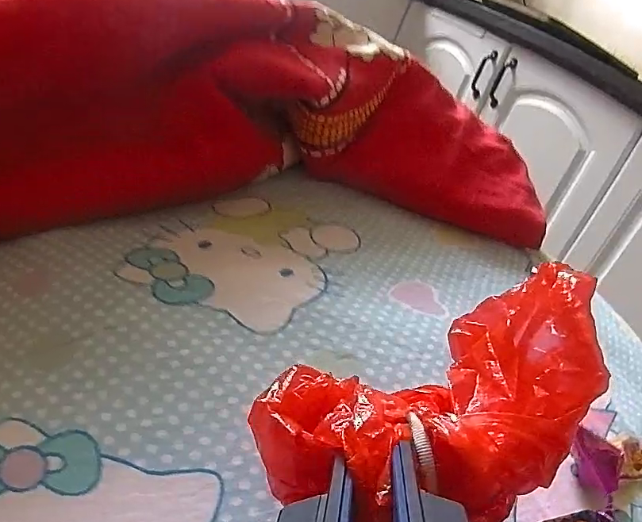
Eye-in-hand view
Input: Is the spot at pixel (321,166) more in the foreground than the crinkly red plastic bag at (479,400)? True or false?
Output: False.
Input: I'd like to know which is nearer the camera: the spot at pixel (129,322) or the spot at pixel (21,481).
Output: The spot at pixel (21,481).
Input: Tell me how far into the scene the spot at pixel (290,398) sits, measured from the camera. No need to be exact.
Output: 13 centimeters.
